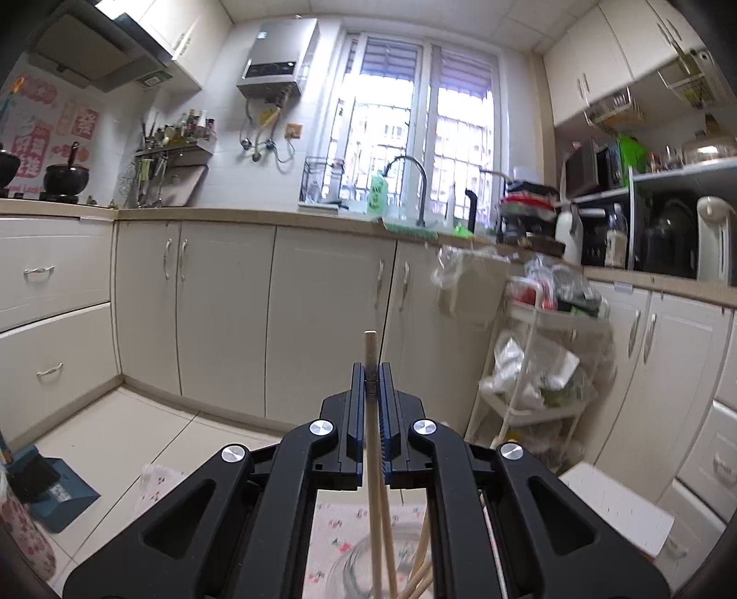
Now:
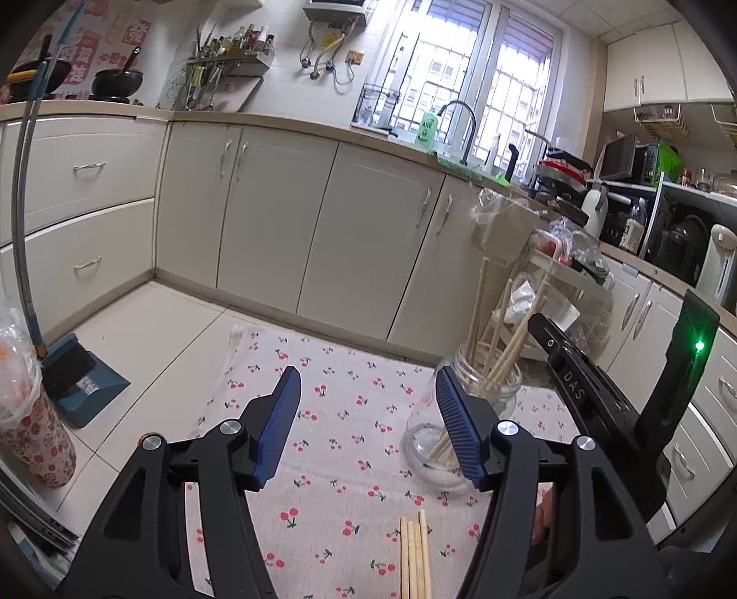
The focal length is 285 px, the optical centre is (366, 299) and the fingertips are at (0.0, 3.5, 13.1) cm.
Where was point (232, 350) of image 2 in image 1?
[141, 495]
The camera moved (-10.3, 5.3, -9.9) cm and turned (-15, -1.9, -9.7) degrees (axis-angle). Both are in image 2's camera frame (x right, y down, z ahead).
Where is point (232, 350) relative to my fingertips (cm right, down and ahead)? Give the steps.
Match in image 1: (141, 495)
Lens distortion: too large to triangulate
Depth ~ 32.3 cm
Right of the camera ~ -16.7 cm
Down from the camera ~ 6.3 cm
Offset = (right, down, depth) - fingertips = (-16.7, 6.3, 32.3) - (0.0, 3.5, 13.1) = (-16.7, 2.8, 19.2) cm
Between the fingers? no
